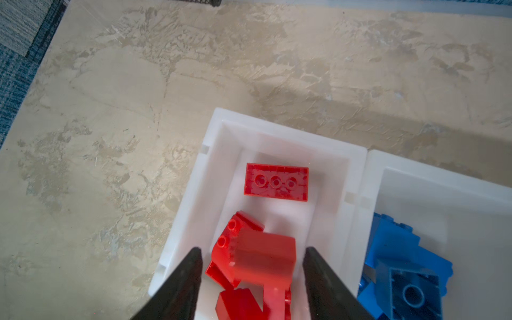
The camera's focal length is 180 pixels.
[request] In order to align with the red bin near (x=291, y=132), should the arm translate left or right?
(A) left
(B) right
[reply] B
[request] Robot self-check: advance 0.1 m in gripper direction; still short of the red bin near (x=291, y=132)?
(A) No
(B) Yes
[reply] A
